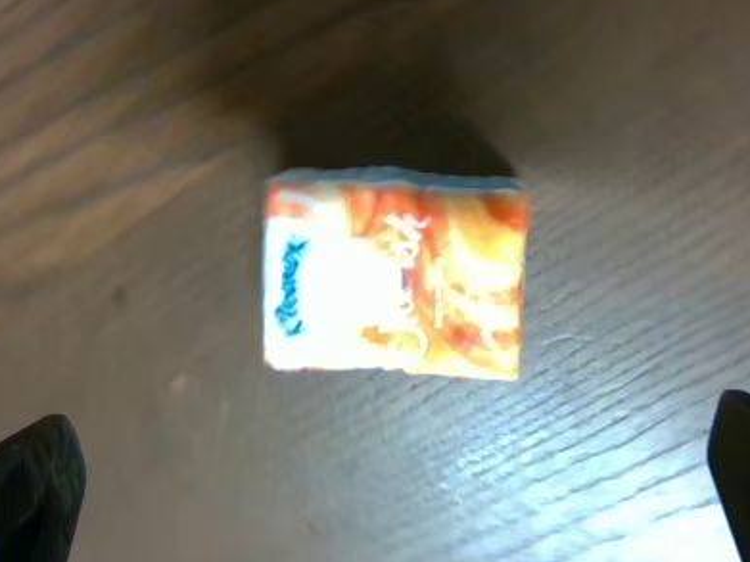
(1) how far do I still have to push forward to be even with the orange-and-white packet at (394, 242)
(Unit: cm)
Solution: 7.6 cm
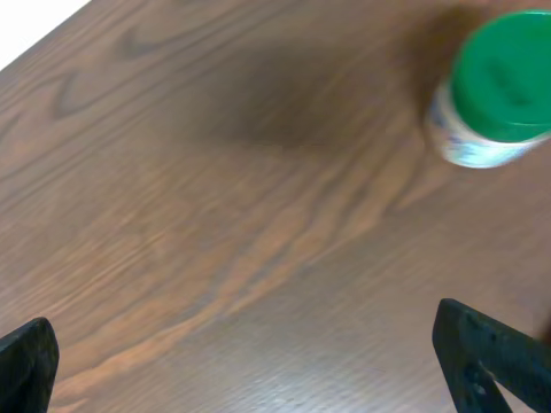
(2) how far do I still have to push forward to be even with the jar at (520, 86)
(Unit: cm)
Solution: 13.7 cm
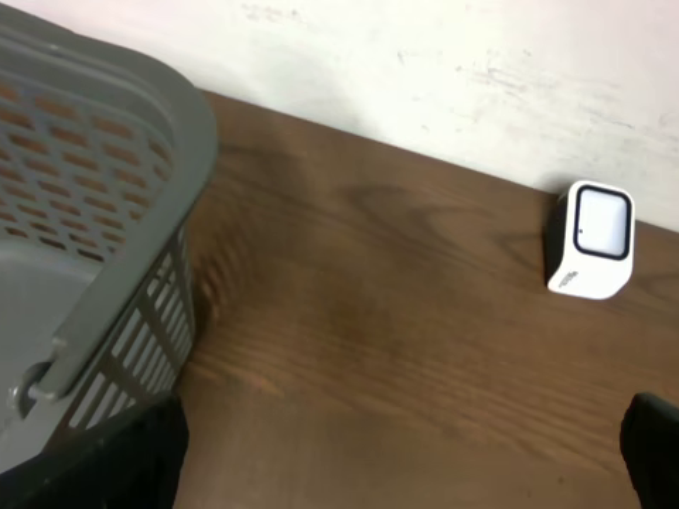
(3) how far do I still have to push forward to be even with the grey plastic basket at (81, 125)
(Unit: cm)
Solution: 24.0 cm
